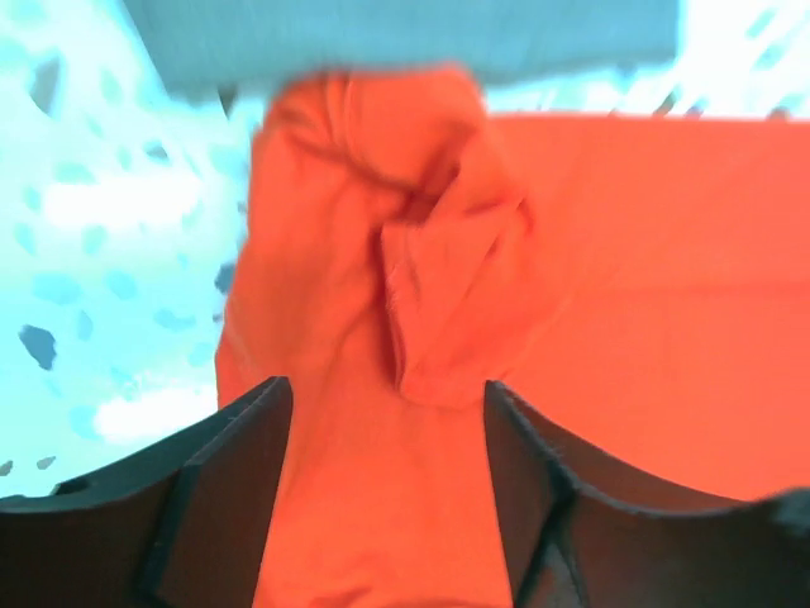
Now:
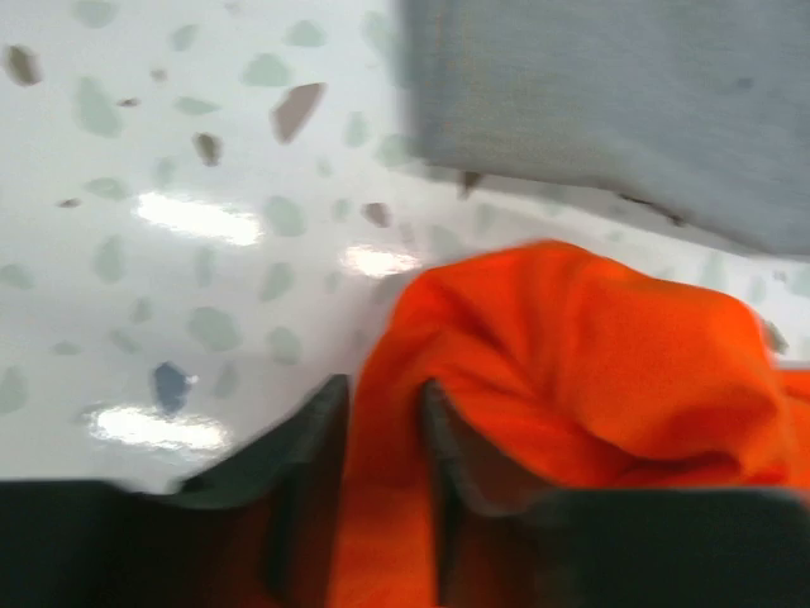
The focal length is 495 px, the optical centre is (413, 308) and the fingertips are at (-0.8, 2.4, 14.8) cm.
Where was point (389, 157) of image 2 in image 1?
[149, 99]
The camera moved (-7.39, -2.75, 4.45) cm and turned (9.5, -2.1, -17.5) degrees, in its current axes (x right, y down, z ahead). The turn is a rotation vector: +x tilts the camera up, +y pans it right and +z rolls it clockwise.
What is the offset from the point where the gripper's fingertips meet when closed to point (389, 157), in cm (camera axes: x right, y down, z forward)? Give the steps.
In image 1: (149, 99)
Lens distortion: small
Without the rotation = (149, 99) rotated by (-9.5, 2.1, 17.5) degrees = (244, 131)
Disparity in x = 244 - 389 = -145 px
Pixels from centre = 244 - 413 = -169 px
Depth = (focal length * move right - pixels from centre * move ahead) / disparity = (495 * (-7.39) - (-169) * 4.45) / (-145) = (-3658.05 - (-752.05)) / (-145) = -2906 / (-145) = 20.0 cm
Right of the camera = (x - centre x) * depth / focal length = (389 - 413) * 20.0 / 495 = -1.0 cm
Down from the camera = (y - centre y) * depth / focal length = (157 - 308) * 20.0 / 495 = -6.1 cm
From the fingertips = (right, down, depth) - fingertips = (-1.0, -6.1, 20.0) - (-0.8, 2.4, 14.8) = (-0.2, -8.5, 5.2) cm
If I closed now, would that point be between the fingertips? no
